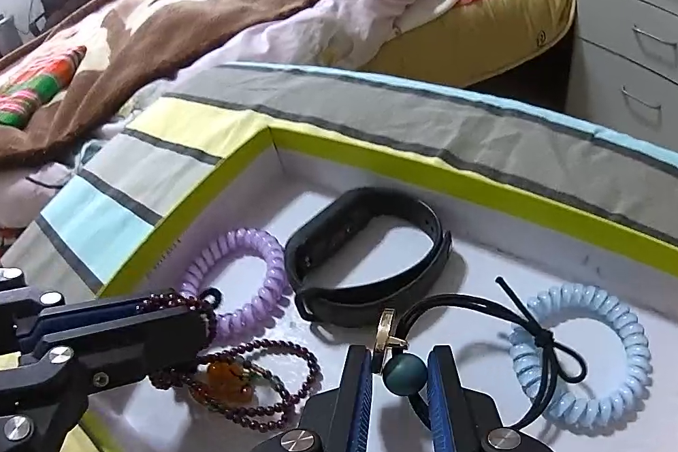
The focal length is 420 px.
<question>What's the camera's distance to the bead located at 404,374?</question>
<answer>Around 4.5 in.</answer>
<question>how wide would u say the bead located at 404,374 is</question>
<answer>About 0.5 in across.</answer>
